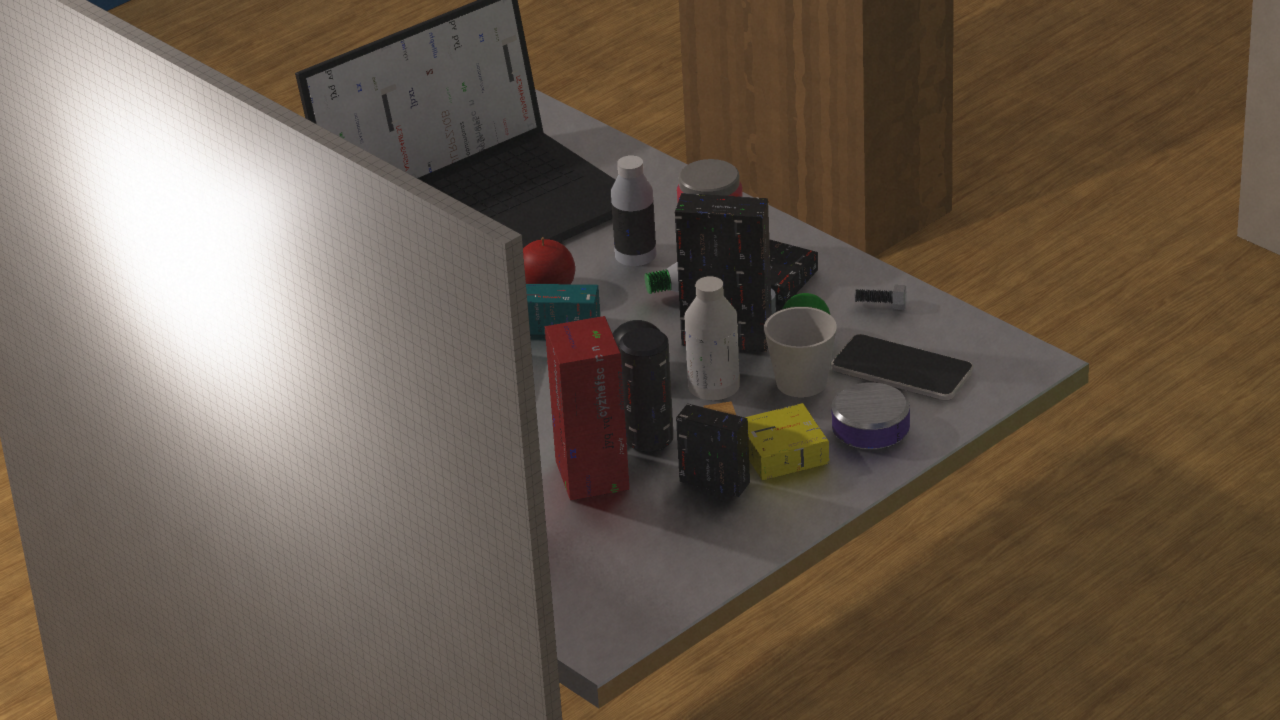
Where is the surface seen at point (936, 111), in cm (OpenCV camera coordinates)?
(47.3, -39.6, 513.8)

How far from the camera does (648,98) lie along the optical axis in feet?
18.475

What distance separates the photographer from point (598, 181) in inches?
155.55

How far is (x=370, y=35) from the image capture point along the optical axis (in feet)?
19.250

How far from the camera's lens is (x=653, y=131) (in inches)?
218.05

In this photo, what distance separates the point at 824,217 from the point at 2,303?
73.20 inches

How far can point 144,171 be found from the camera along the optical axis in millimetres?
3256

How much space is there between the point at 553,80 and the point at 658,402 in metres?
2.301

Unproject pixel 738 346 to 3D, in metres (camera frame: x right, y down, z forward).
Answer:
(0.112, -0.015, 3.657)

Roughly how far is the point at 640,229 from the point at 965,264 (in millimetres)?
1461

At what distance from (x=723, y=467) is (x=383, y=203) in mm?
632

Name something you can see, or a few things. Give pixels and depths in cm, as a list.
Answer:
- bottle [633, 214]: 377.2 cm
- can [647, 389]: 345.6 cm

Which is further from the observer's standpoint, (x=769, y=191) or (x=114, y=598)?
(x=769, y=191)

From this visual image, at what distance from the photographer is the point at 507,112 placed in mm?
4016

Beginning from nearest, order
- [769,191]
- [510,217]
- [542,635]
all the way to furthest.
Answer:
1. [542,635]
2. [510,217]
3. [769,191]

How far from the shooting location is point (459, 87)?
13.004 ft

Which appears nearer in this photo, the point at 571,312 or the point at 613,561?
the point at 613,561

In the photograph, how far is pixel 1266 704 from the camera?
4253 mm
